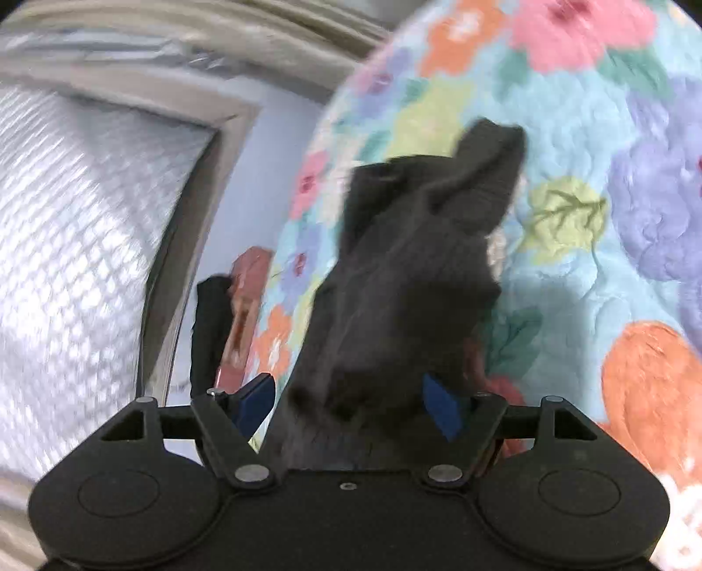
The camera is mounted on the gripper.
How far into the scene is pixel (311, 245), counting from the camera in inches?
about 20.3 inches
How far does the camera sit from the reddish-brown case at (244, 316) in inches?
about 29.4 inches
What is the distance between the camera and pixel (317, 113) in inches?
about 44.8 inches
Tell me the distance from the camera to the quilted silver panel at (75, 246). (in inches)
about 28.1 inches
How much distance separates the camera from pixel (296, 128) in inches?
about 43.2 inches
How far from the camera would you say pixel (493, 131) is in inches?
about 7.8 inches
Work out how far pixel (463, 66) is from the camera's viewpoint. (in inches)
about 10.3 inches
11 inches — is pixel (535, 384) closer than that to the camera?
yes
